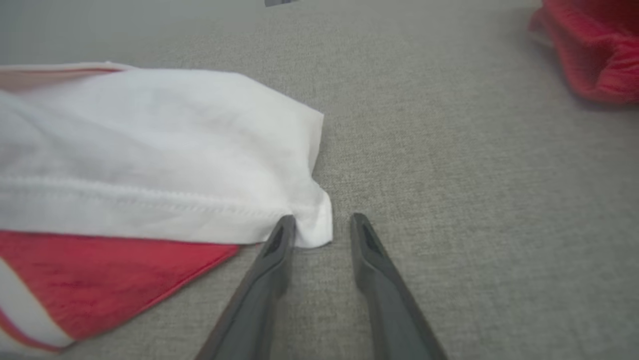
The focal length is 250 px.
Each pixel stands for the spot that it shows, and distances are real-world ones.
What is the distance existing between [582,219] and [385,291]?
3.12 inches

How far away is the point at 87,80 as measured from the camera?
0.10m

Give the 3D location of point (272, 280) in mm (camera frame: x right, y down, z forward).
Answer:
(-14, 24, 75)

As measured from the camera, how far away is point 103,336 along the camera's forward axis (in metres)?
0.09

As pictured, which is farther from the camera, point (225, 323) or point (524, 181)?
point (524, 181)

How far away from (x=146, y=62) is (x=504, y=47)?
27.5cm

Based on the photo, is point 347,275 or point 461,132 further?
point 461,132

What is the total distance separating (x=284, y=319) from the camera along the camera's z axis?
0.08m

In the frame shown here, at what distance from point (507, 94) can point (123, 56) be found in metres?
0.32

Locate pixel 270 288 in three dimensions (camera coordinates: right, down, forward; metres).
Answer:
(-0.014, 0.026, 0.073)

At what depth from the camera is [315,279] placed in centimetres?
8.9

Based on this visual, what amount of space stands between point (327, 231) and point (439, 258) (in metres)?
0.04

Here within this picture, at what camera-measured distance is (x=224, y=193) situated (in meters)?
0.10

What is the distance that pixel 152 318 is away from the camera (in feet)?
0.30

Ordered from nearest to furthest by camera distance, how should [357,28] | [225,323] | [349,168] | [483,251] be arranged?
[225,323] < [483,251] < [349,168] < [357,28]

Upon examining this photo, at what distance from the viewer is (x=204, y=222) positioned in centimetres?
9.8

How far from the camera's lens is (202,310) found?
9.0cm

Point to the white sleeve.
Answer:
[174, 150]
